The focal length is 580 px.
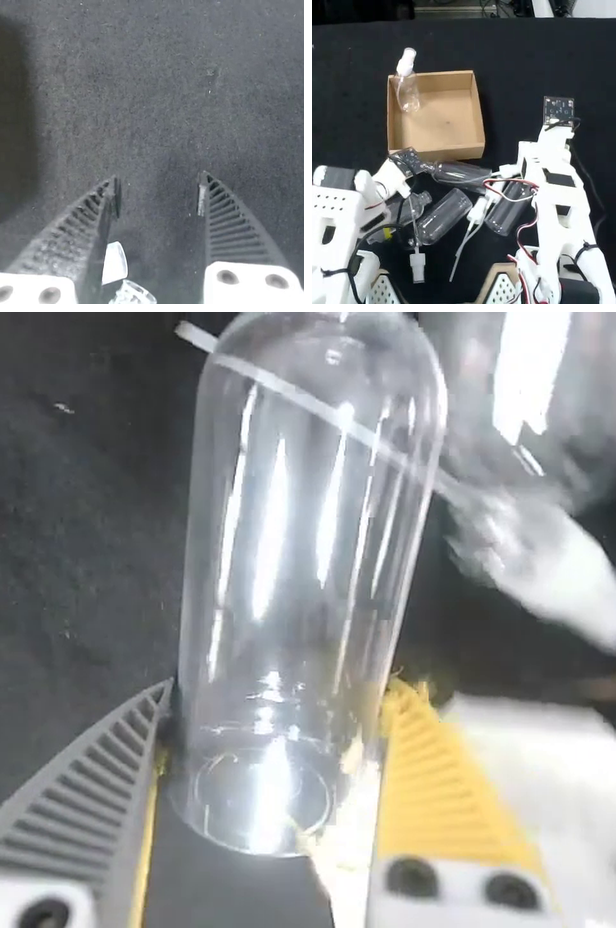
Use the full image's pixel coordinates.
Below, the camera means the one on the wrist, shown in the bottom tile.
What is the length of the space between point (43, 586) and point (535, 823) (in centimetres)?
17.0

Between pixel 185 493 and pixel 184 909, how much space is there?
0.159m

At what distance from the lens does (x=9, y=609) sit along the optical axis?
164 millimetres

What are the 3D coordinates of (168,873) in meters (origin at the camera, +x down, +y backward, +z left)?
(0.093, -0.213, 0.051)

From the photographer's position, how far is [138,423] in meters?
0.145

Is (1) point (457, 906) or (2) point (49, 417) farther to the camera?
(2) point (49, 417)

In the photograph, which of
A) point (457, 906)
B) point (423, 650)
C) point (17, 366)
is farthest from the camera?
point (423, 650)

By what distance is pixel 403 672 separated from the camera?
0.188 meters

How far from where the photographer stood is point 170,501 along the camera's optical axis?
15.4 centimetres

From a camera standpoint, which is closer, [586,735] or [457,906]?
[457,906]

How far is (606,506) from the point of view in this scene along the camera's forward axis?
0.167m

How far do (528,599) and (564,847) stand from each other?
8.6 centimetres

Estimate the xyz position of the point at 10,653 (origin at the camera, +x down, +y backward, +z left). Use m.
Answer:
(0.010, -0.170, 0.089)

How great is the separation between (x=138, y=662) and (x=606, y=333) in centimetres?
15.1

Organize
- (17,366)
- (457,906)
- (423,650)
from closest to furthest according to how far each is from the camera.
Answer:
(457,906)
(17,366)
(423,650)

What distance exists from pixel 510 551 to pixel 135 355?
0.108 meters

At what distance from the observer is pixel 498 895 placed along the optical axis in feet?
0.259

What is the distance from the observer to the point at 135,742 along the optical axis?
109 millimetres

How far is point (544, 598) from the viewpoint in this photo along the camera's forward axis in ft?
0.556

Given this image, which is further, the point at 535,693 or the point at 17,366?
the point at 535,693

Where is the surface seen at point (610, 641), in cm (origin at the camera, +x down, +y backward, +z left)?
(0.6, -18.4, -9.0)

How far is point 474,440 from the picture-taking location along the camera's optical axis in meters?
0.153

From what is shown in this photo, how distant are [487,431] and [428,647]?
0.215 ft
